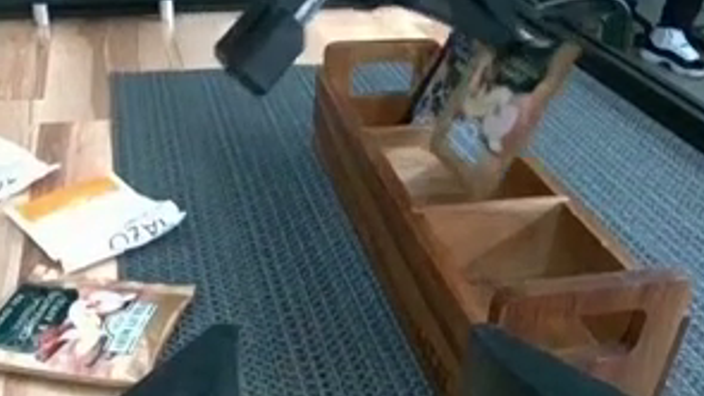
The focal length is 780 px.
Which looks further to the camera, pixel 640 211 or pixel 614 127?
pixel 614 127

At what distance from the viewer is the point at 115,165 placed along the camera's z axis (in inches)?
17.21

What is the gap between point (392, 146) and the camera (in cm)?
39.1

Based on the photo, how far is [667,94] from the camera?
0.541 metres

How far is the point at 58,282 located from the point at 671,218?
0.318 m

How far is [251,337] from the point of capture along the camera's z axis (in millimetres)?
319

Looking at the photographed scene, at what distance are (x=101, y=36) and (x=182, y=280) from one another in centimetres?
34.8

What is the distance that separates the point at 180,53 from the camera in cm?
60.1

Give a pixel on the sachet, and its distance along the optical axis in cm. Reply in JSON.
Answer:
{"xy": [497, 94], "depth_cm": 34.6}

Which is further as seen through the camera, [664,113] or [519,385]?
[664,113]

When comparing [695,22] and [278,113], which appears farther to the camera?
[695,22]

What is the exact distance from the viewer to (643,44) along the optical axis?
3.201 meters

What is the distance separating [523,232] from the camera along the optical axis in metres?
0.340

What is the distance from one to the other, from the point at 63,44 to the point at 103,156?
0.674 feet

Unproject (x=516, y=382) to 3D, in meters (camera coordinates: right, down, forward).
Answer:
(0.018, 0.020, 0.086)

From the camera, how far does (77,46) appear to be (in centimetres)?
60.3

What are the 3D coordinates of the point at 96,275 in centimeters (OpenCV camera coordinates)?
(-11.8, 3.6, 34.7)

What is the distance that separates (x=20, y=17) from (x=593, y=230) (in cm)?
53.5
